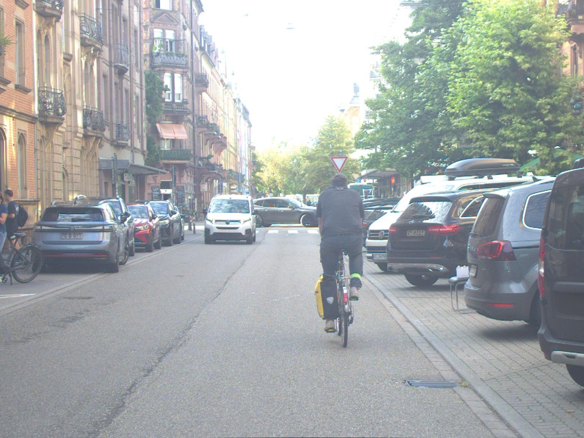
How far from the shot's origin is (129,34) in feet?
196

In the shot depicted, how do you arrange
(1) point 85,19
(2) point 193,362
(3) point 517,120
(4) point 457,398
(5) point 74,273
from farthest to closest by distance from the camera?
(3) point 517,120 > (1) point 85,19 > (5) point 74,273 > (2) point 193,362 > (4) point 457,398

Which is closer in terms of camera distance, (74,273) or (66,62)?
(74,273)

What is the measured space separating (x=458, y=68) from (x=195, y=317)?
3457cm

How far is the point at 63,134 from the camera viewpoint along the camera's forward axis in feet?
138

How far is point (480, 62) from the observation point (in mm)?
44690

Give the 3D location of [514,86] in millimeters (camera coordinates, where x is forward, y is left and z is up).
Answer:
(43218, -7702, 4557)

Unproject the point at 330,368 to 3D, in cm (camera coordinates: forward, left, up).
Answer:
(1162, -35, -138)

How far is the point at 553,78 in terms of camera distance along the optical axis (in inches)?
1690

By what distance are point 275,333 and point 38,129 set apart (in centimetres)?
2592

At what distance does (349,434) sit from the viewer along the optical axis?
836cm

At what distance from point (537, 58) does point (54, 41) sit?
16.3 metres

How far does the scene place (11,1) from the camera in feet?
117

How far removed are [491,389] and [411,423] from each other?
5.92 feet

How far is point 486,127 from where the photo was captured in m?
45.5

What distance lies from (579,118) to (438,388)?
1319 inches

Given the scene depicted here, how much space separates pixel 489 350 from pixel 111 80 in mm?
42222

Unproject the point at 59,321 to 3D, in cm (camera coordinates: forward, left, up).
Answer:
(1581, 293, -128)

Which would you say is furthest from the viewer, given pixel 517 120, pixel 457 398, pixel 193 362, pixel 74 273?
pixel 517 120

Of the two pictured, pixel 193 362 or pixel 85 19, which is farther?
pixel 85 19

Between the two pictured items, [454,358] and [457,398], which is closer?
[457,398]

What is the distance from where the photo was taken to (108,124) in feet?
164

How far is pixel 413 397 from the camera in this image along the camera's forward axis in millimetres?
9918
